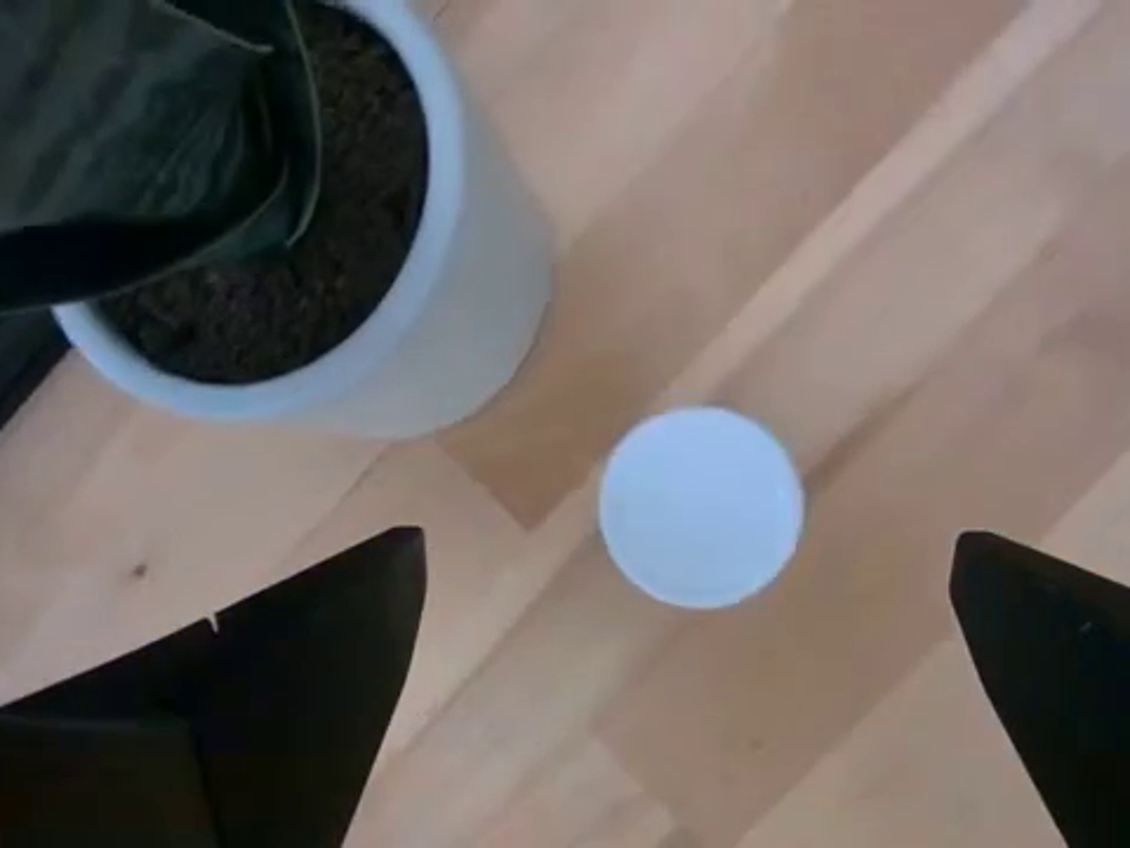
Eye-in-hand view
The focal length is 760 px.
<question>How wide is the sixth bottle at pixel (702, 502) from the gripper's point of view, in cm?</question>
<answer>approximately 3.6 centimeters</answer>
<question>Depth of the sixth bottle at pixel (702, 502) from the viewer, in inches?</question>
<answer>approximately 5.4 inches</answer>
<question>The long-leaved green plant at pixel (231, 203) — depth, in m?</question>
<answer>approximately 0.120 meters</answer>
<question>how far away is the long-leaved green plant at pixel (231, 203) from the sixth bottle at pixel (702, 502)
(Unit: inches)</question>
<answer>approximately 3.6 inches</answer>
